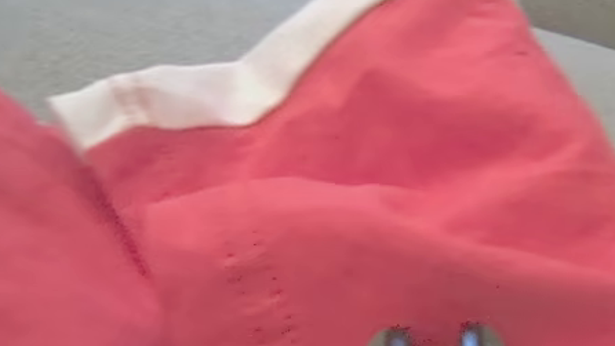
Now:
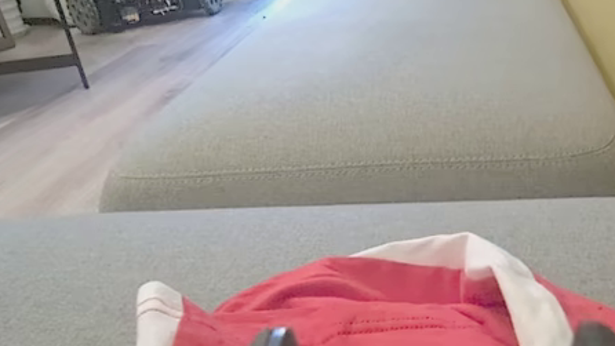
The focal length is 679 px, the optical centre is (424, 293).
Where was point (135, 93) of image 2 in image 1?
out of view
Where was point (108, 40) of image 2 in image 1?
out of view
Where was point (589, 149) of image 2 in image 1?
out of view
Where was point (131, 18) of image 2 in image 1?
out of view
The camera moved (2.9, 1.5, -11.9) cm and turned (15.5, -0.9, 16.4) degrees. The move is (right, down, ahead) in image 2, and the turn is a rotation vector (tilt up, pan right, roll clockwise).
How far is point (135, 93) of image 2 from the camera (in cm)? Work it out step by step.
In image 1: out of view, so can't triangulate
Depth ≈ 218.9 cm
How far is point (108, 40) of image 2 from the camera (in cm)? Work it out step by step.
In image 1: out of view, so can't triangulate
Depth ≈ 293.7 cm
